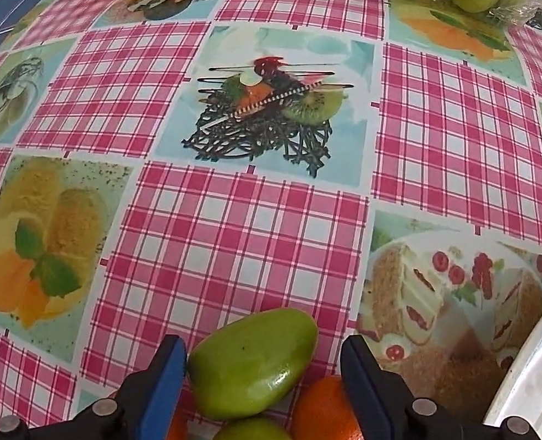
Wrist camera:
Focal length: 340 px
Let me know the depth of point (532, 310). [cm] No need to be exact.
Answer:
14 centimeters
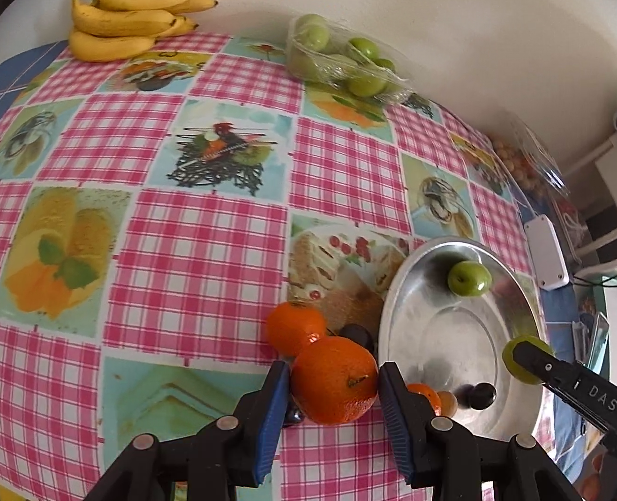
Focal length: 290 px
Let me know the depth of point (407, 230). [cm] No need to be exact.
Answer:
27 centimeters
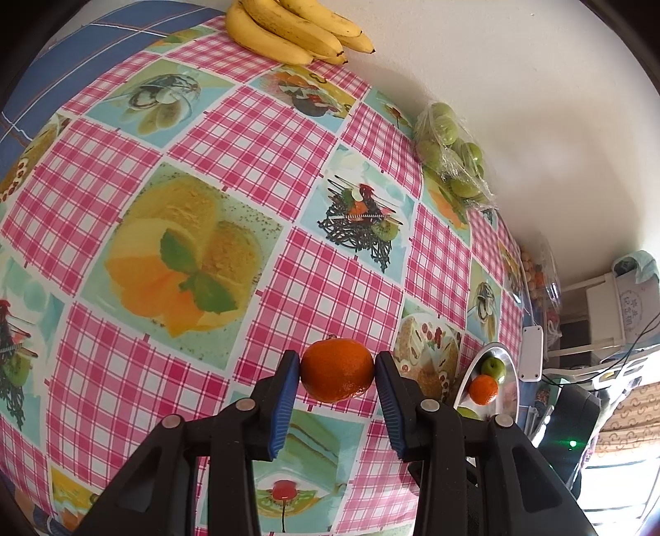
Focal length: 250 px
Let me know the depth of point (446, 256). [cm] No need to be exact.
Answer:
30 centimeters
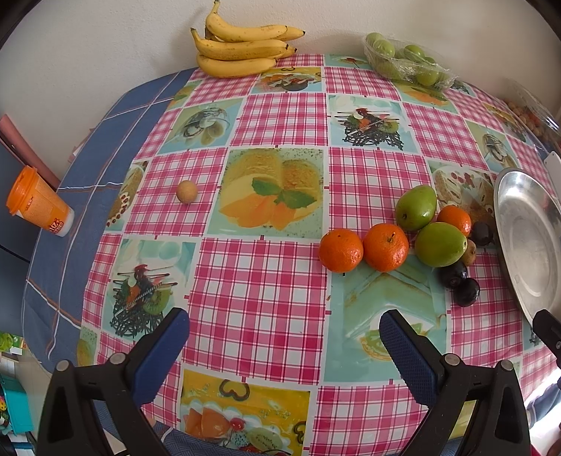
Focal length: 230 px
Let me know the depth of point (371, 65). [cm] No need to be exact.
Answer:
34 centimeters
